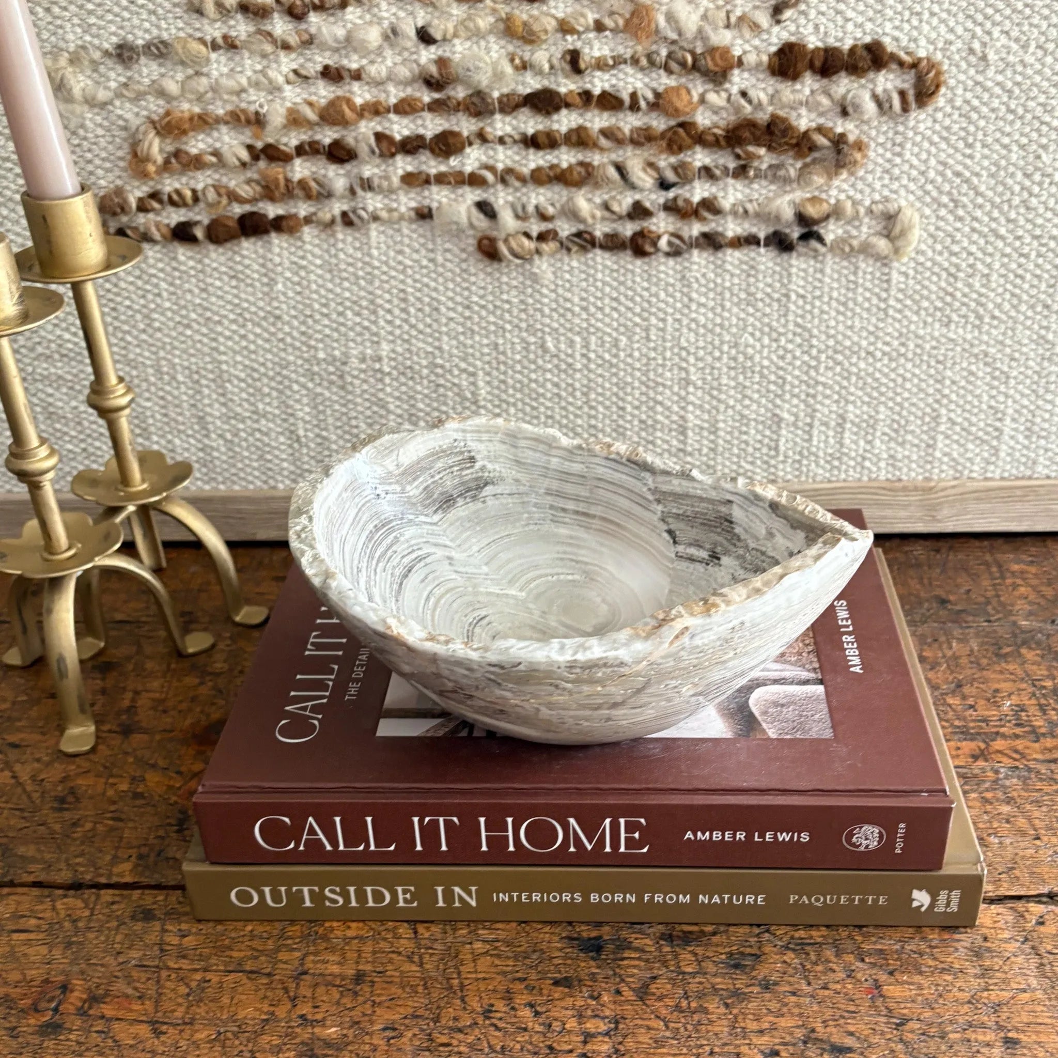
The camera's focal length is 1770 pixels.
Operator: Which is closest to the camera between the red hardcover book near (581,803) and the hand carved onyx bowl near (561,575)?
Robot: the red hardcover book
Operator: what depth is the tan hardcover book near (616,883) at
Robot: 62.3 centimetres
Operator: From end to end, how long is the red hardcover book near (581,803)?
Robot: 25.7 centimetres
